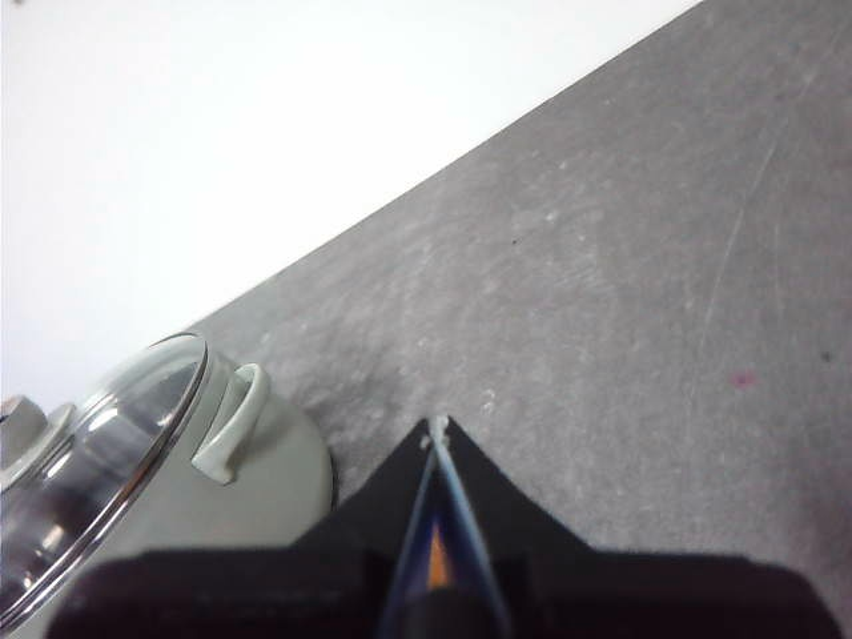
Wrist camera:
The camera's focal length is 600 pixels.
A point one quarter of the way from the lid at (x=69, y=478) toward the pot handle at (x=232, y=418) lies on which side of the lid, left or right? right
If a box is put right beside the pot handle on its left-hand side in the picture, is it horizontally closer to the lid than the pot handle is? yes
